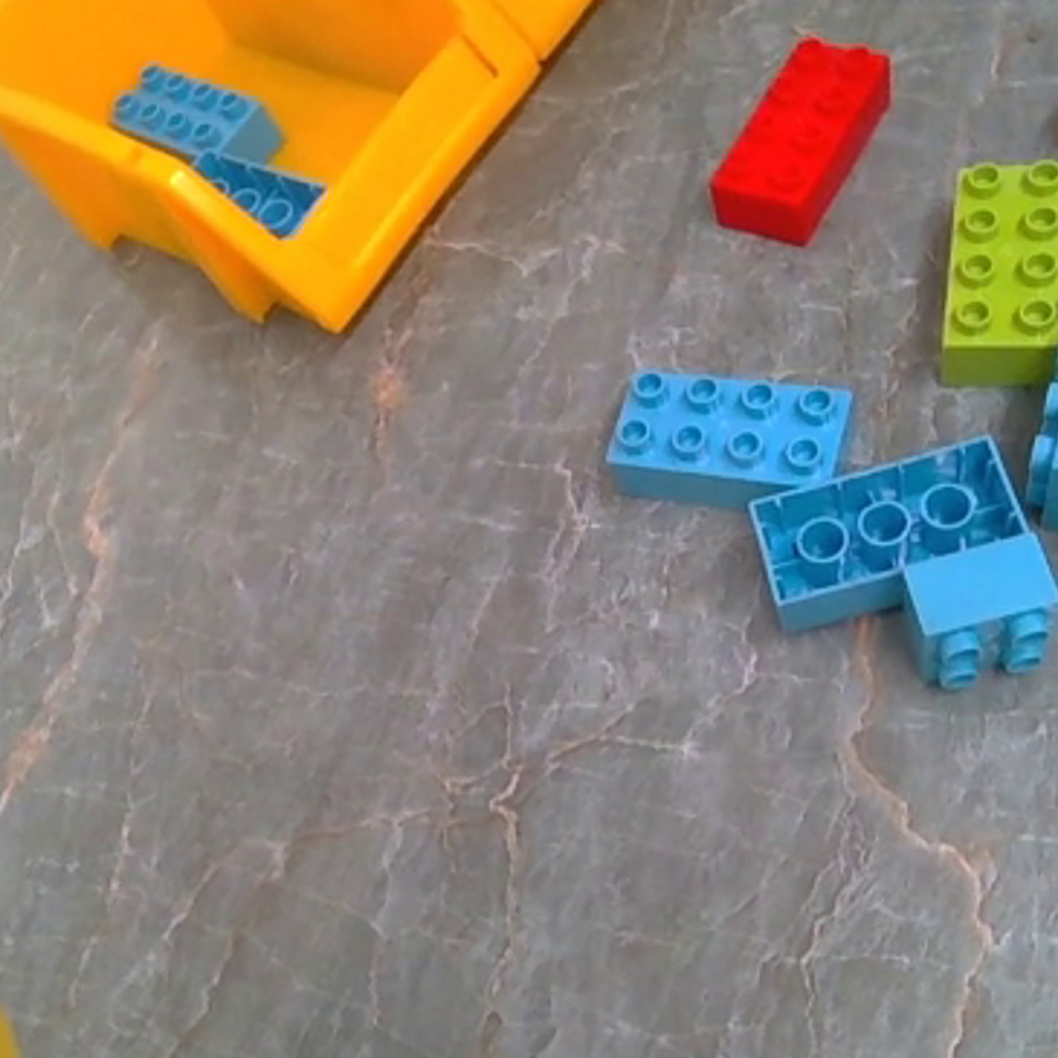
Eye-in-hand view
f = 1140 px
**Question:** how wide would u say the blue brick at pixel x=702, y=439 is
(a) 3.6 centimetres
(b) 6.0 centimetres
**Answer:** a

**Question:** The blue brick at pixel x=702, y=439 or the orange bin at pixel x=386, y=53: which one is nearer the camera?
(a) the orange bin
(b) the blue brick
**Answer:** b

